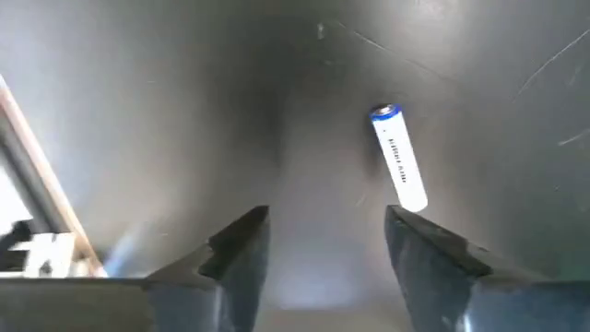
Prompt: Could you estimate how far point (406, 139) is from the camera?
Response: 11.1 centimetres.

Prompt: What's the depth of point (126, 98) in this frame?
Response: The depth is 11.1 centimetres.

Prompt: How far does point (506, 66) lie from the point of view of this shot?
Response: Point (506, 66) sits about 9.8 centimetres away.

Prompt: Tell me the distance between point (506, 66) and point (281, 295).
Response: Straight line: 13.7 centimetres.

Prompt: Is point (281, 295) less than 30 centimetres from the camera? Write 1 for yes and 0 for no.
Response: 1

